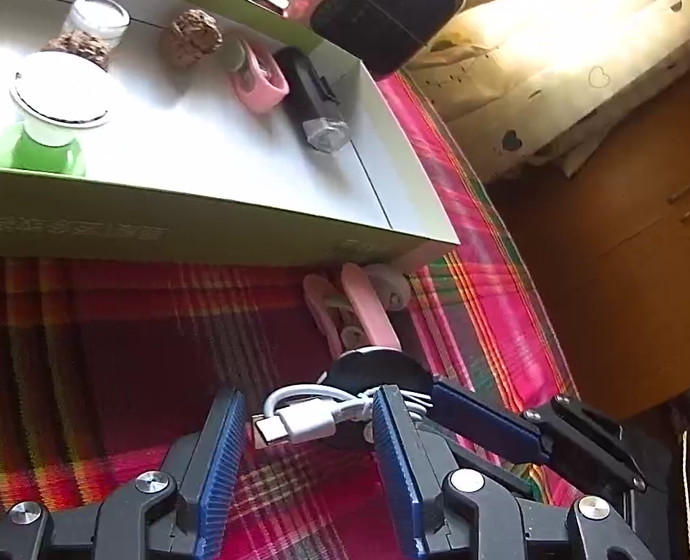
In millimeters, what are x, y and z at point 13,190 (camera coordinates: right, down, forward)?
(-70, -20, 71)

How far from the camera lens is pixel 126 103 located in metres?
0.147

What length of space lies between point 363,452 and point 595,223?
999mm

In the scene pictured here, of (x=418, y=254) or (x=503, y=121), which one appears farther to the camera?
(x=503, y=121)

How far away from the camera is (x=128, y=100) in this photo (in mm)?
148

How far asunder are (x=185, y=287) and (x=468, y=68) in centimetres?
79.2

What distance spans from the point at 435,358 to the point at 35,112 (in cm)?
21.0

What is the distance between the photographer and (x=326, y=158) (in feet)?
0.780

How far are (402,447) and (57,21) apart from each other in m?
0.210

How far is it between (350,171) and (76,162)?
16.4cm

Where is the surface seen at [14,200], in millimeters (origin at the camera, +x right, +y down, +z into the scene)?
(-72, -18, 73)

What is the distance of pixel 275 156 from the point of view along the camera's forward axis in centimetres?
20.3

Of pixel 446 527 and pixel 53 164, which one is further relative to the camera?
pixel 53 164

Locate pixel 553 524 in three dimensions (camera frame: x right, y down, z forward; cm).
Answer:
(4.2, 4.7, 6.8)

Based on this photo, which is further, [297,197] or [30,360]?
[297,197]

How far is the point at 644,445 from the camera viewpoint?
0.161m

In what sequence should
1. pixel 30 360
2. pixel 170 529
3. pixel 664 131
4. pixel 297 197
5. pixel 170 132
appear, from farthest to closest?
pixel 664 131 → pixel 297 197 → pixel 170 132 → pixel 30 360 → pixel 170 529

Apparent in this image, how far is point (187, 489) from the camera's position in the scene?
0.243ft

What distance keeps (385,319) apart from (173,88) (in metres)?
0.137

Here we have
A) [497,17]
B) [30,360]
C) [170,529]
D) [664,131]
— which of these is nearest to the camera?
[170,529]

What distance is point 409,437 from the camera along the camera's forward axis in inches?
3.72

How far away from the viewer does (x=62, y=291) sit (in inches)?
3.98

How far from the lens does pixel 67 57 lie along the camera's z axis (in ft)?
0.304
